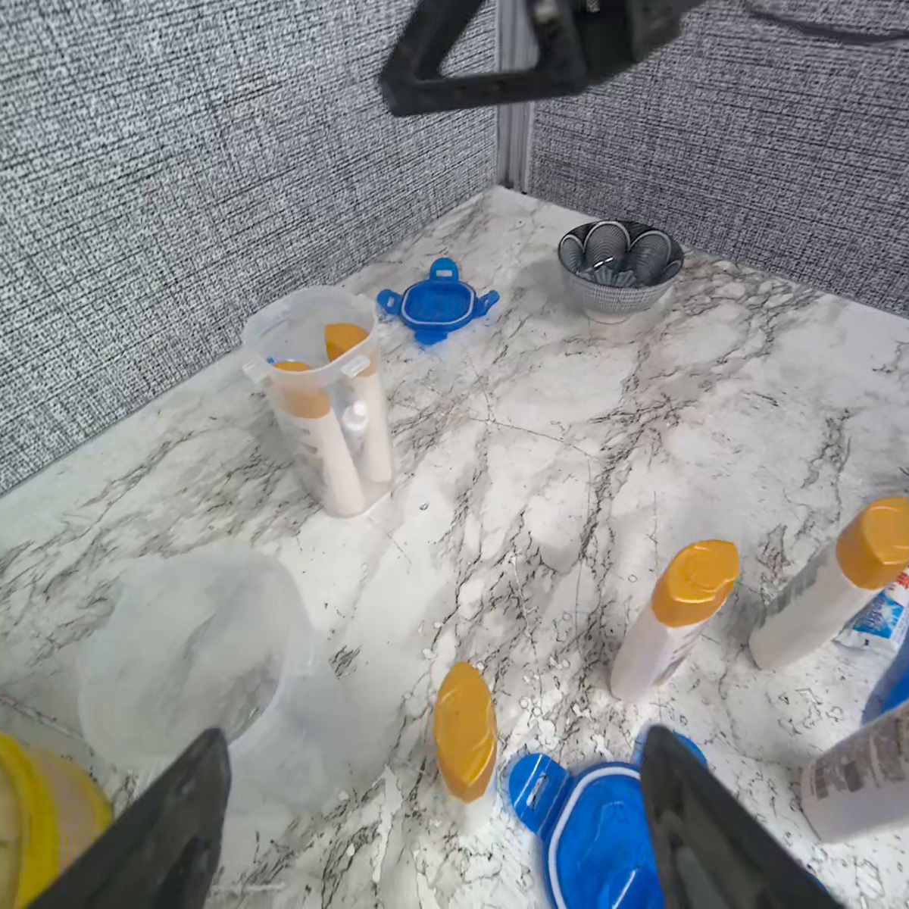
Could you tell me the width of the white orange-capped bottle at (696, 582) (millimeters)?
25
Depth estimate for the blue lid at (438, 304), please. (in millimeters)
521
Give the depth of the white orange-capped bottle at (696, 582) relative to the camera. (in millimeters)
208
